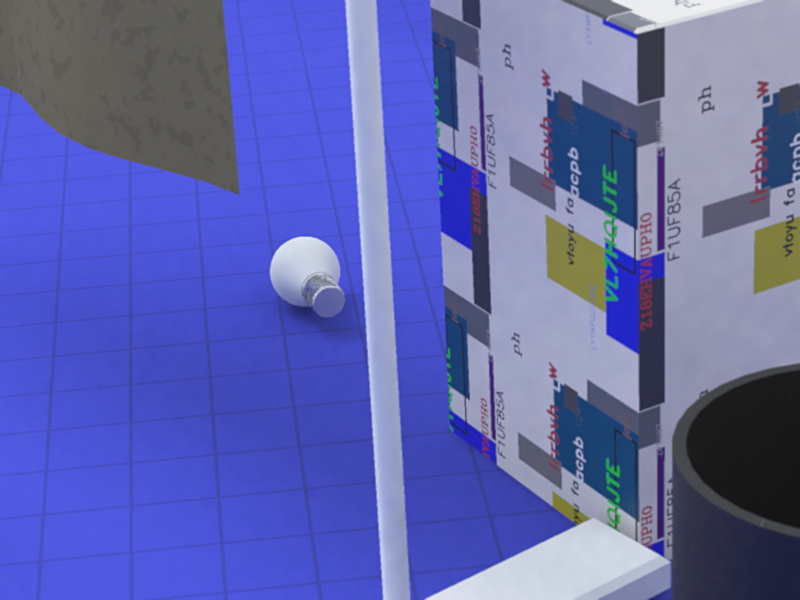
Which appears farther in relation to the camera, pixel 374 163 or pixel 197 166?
pixel 197 166

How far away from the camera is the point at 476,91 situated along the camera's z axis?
2.056ft

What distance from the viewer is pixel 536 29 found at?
1.940 feet

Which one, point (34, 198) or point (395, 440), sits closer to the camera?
point (395, 440)

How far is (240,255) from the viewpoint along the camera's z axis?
0.82 metres

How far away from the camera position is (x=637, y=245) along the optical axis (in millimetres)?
577

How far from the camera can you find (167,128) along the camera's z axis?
56.6 cm

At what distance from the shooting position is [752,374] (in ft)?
1.71

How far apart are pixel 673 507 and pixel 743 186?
0.12m

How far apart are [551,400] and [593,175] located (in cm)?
7.9

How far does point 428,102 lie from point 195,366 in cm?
24.3

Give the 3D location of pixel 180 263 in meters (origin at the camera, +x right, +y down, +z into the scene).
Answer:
(-0.079, -0.013, 0.817)

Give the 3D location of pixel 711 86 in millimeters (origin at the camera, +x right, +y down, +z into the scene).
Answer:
(78, -54, 571)

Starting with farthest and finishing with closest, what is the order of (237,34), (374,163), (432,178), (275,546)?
(237,34) > (432,178) > (275,546) > (374,163)

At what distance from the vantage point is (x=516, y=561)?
0.61 meters

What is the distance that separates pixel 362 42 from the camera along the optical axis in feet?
1.64

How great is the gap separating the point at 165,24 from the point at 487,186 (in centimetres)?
12.1
